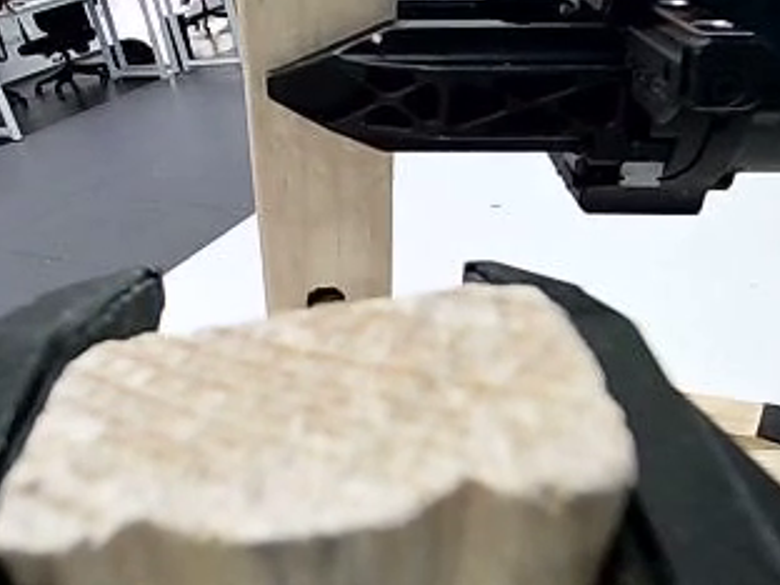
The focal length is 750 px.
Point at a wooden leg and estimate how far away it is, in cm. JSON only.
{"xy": [301, 541], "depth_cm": 5.4}
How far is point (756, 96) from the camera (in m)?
0.158
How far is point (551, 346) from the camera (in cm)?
6.7
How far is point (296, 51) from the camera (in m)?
0.183
